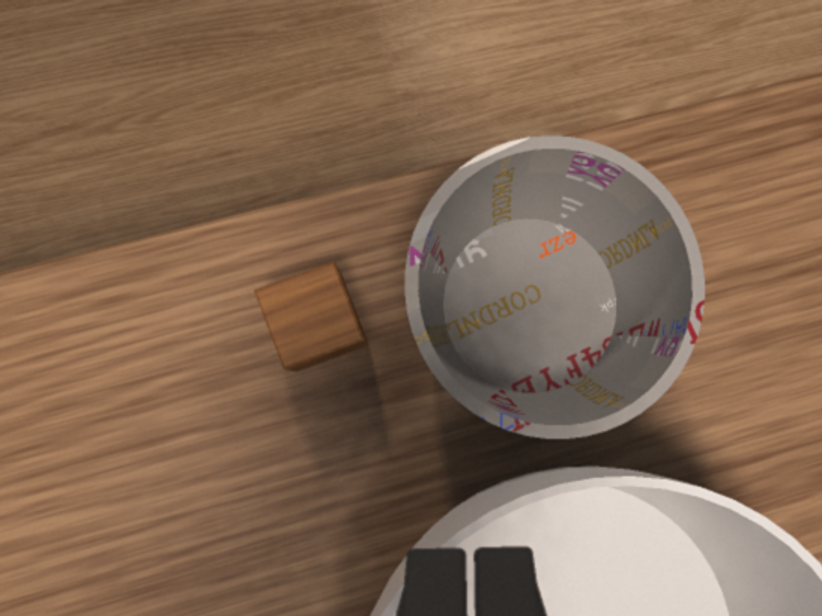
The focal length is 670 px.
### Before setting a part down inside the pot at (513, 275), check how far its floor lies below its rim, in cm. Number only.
5.1

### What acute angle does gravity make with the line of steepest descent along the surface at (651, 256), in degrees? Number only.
11

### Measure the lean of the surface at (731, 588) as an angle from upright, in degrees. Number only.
14

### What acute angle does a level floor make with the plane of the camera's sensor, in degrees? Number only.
7

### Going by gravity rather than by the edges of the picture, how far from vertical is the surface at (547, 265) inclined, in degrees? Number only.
90

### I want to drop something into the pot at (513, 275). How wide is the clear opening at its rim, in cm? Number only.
9.4

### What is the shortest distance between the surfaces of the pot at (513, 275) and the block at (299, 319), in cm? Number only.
1.9

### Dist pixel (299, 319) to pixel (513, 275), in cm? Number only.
8.8

